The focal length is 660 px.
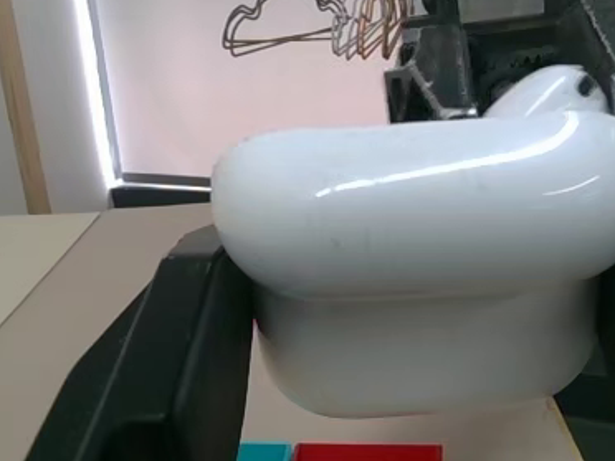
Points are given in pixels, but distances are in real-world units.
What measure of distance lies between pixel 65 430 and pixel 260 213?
0.096 ft

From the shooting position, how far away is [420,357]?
92mm

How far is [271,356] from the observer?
97mm

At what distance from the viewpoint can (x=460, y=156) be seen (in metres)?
0.07

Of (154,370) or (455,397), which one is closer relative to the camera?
(154,370)

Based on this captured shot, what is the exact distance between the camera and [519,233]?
72mm

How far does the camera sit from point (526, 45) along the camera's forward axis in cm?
14.5

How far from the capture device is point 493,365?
0.09 m

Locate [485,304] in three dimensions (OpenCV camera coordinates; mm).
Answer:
(24, 10, 88)

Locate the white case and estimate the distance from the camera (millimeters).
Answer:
(432, 251), 73 millimeters

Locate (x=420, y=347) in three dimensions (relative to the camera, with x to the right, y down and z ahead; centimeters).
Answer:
(1.6, 1.6, 9.1)

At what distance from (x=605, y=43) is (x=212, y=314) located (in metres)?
0.08

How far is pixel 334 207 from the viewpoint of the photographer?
72mm

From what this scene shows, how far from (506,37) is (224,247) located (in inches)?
3.82

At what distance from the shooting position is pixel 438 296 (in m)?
0.08
